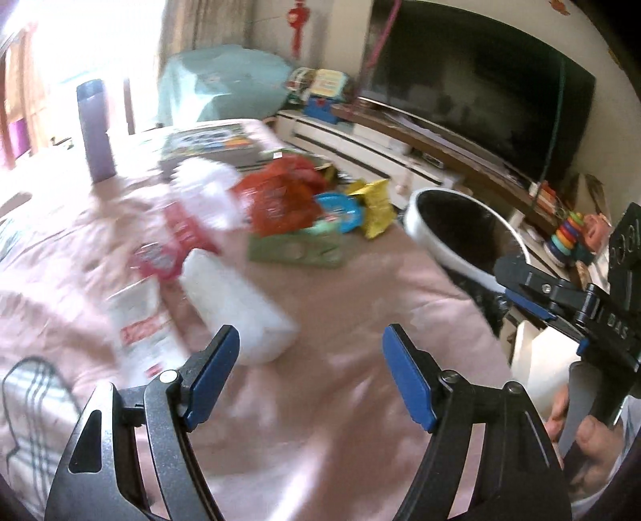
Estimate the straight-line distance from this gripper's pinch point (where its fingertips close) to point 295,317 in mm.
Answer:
62

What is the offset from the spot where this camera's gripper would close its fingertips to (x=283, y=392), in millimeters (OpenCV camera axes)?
(-16, 49, 16)

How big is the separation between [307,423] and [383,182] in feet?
0.800

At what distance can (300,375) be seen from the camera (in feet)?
0.513

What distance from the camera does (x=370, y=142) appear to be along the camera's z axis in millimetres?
1123

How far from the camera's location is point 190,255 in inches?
6.40

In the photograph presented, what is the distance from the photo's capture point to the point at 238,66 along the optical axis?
125.7 cm

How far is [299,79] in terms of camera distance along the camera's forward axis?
1292 mm

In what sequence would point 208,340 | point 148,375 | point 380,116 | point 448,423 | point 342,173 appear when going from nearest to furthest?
point 448,423 → point 148,375 → point 208,340 → point 342,173 → point 380,116

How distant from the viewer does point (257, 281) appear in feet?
0.694

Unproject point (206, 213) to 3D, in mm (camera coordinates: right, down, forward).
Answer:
(-90, -45, 204)

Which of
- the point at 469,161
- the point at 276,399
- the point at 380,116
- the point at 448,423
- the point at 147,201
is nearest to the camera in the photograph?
the point at 448,423

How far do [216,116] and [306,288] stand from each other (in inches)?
57.68

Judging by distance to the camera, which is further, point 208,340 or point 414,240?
point 414,240

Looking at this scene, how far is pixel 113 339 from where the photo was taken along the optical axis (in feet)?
0.486

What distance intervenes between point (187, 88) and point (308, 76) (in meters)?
0.842

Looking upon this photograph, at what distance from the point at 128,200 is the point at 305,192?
10.40 inches

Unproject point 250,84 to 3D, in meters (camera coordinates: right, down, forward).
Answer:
(-0.377, -1.177, 1.270)

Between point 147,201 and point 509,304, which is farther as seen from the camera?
point 147,201

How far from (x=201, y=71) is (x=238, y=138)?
1.511 metres

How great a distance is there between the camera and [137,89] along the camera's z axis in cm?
138.0

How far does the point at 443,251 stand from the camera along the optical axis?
235mm

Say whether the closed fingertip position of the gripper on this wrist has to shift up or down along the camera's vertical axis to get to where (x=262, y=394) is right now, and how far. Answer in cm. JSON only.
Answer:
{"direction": "down", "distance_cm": 5.0}

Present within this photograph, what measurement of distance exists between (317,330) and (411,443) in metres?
0.113

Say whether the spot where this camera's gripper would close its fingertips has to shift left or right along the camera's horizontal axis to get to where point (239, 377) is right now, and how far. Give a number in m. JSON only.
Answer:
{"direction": "left", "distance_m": 0.046}

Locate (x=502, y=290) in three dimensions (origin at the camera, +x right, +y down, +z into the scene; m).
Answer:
(0.217, 0.029, 0.213)

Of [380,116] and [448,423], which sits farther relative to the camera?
[380,116]
